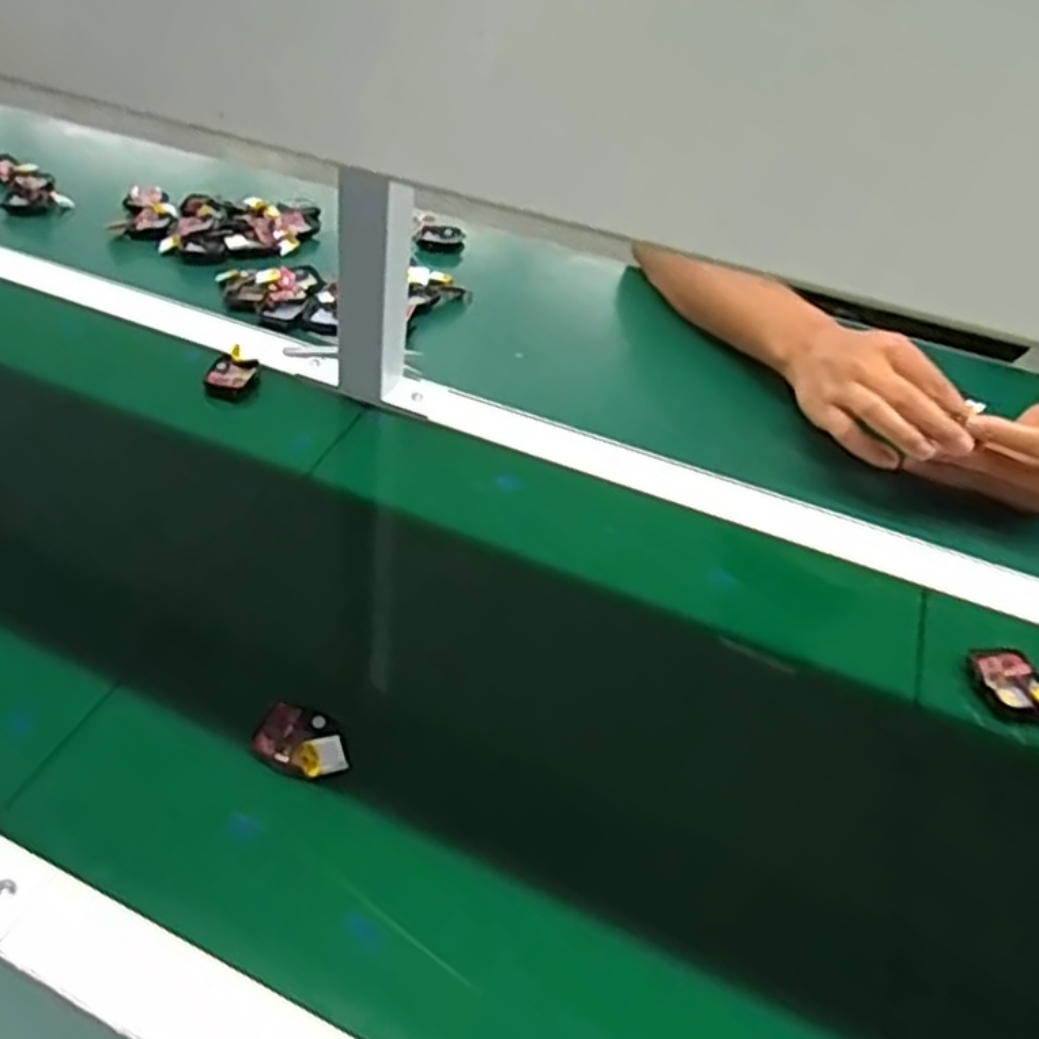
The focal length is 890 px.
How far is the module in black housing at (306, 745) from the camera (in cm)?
46.6
